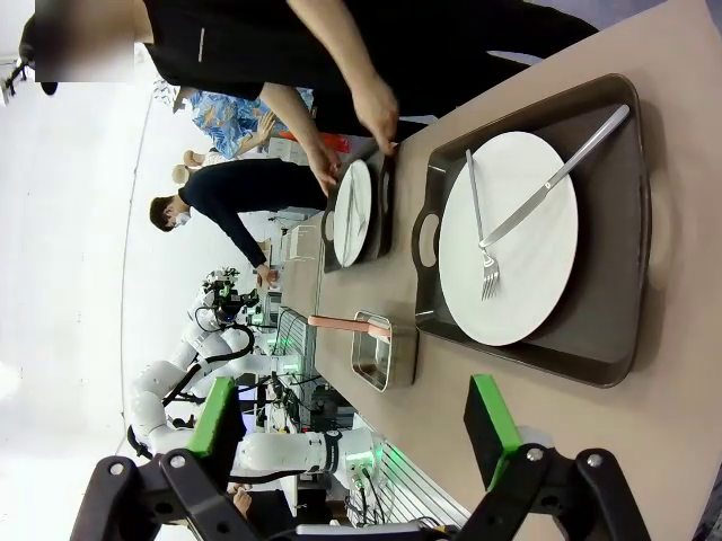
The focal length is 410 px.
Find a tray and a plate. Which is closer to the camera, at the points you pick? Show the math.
Tray: at (584, 343), depth ≈ 35.9 cm
Plate: at (354, 214), depth ≈ 98.7 cm
Compare the depths: 35.9 < 98.7
Closer to the camera: tray
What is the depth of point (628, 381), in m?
0.308
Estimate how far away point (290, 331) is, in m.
2.668
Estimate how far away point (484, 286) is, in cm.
50.1
